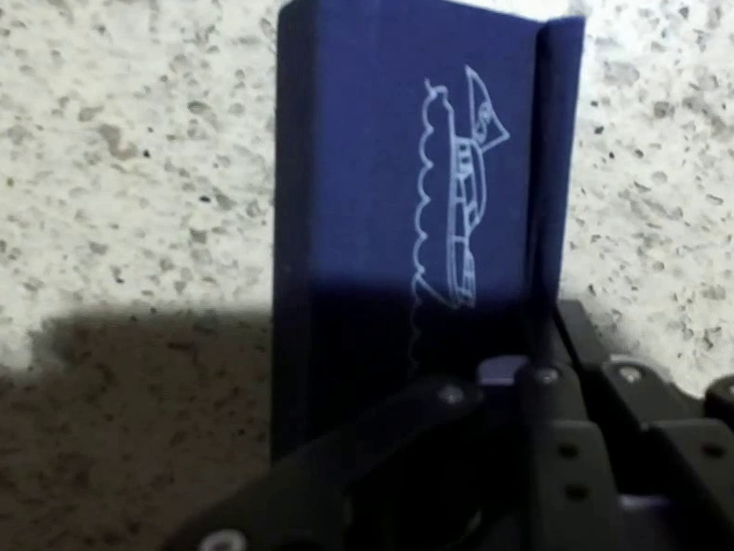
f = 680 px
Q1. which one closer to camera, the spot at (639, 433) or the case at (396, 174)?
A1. spot at (639, 433)

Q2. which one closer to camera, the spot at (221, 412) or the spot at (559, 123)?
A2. spot at (559, 123)

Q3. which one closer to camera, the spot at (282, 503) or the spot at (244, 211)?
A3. spot at (282, 503)

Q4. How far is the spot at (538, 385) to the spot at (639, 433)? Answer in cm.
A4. 2.1

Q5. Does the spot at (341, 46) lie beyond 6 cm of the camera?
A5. yes

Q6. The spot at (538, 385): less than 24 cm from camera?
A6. yes

